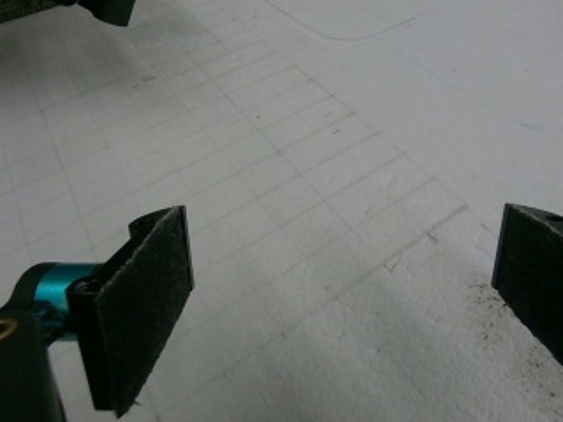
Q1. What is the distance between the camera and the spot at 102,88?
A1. About 24.3 cm.

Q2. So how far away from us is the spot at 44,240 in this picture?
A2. About 17.5 cm.

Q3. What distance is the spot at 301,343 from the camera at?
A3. About 13.4 cm.

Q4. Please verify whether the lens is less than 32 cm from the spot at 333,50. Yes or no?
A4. Yes.

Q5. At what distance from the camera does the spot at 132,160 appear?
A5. About 20.1 cm.

